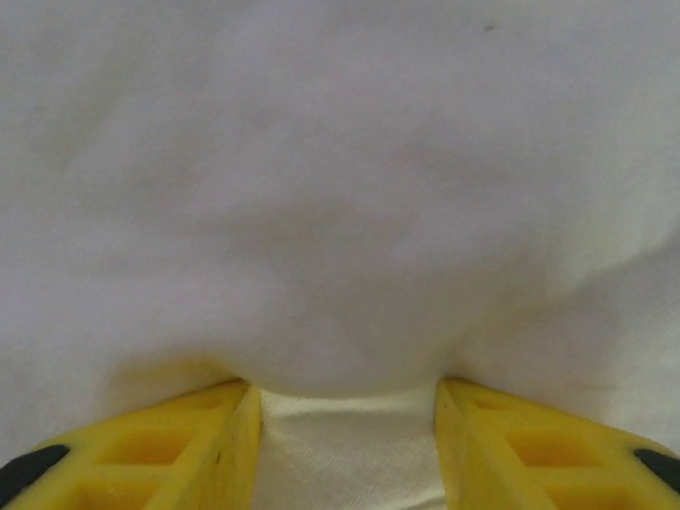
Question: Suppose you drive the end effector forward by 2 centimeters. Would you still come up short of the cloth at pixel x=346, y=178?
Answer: No.

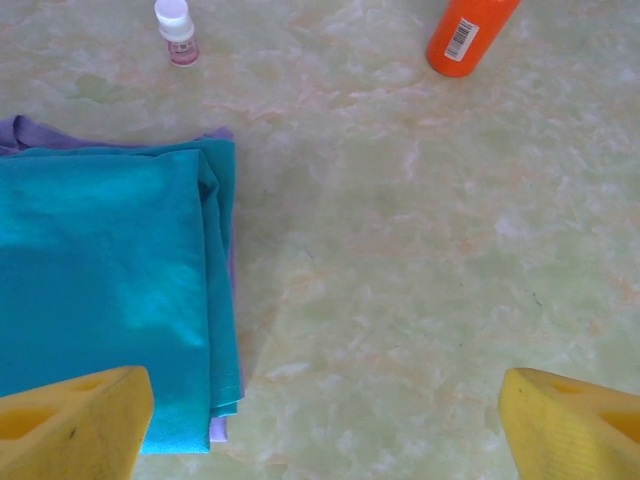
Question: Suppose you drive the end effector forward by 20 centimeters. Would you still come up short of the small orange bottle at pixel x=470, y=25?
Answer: Yes.

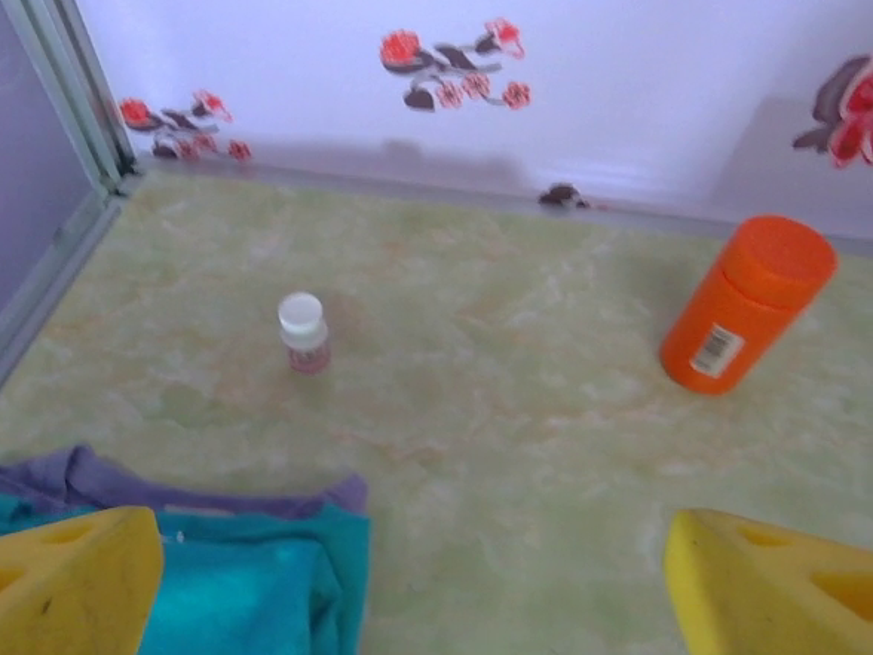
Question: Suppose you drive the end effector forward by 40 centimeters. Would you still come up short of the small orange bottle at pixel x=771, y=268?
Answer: No.

